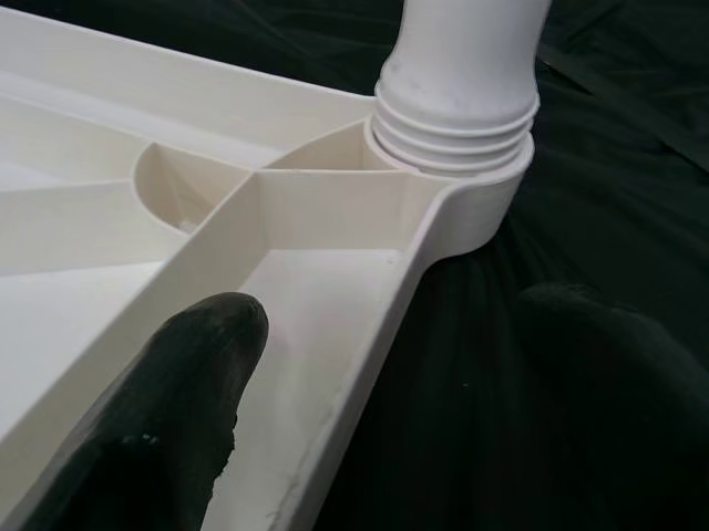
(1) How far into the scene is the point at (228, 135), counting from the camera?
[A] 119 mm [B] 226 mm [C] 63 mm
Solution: B
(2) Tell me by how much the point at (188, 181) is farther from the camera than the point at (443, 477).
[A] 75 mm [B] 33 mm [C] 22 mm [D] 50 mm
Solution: D
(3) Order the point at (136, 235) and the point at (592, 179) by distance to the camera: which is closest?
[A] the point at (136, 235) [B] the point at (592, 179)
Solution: A
